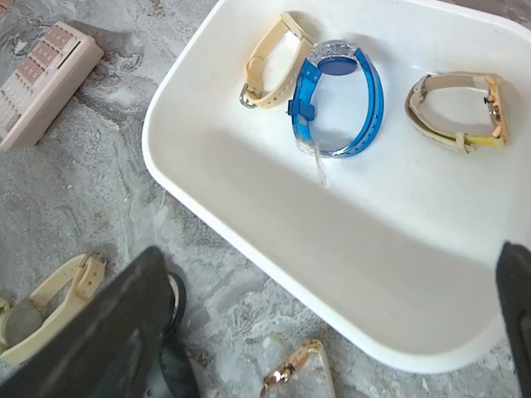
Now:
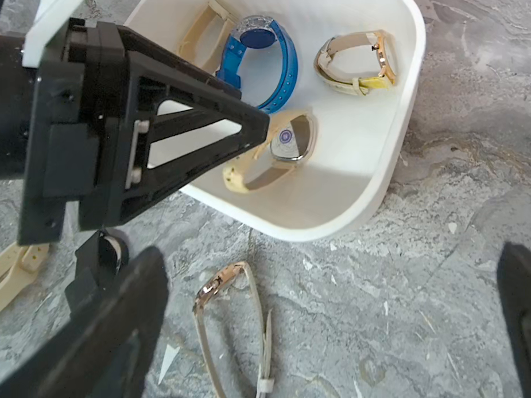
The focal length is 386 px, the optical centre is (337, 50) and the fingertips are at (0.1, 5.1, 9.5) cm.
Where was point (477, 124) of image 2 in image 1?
out of view
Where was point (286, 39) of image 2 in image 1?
[372, 71]
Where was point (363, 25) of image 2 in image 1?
[471, 66]
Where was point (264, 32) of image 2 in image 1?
[347, 61]
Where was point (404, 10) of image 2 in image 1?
out of view
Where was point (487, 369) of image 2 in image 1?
out of view
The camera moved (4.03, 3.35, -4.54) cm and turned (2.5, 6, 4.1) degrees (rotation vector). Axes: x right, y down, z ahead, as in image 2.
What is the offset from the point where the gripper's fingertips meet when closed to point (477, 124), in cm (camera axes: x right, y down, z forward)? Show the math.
Match in image 1: out of view, so can't triangulate
Depth ≈ 26.6 cm
Right of the camera ≈ 9.7 cm
Down from the camera ≈ 4.8 cm
Offset = (right, down, depth) − fingertips = (9.7, 4.8, 26.6) − (0.1, 5.1, 9.5) = (9.6, -0.3, 17.1) cm
Between the fingers? no
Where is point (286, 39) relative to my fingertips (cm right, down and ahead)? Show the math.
Match in image 1: (372, 71)
Lens distortion: small
Without the rotation = (372, 71) rotated by (-2.5, -6, -4.1) degrees = (334, 87)
Parallax in x = 334 − 286 = 48 px
Pixels from centre = 334 − 337 = -3 px
Depth = (focal length × move right − pixels from centre × move ahead) / parallax = (386 × 4.03 − (-3) × (-4.54)) / 48 = (1555.58 − 13.62) / 48 = 1541.96 / 48 = 32.1 cm
Right of the camera = (x − centre x) × depth / focal length = (286 − 337) × 32.1 / 386 = -4.2 cm
Down from the camera = (y − centre y) × depth / focal length = (39 − 50) × 32.1 / 386 = -0.9 cm
Offset = (right, down, depth) − fingertips = (-4.2, -0.9, 32.1) − (0.1, 5.1, 9.5) = (-4.3, -6.0, 22.6) cm
Between the fingers? no
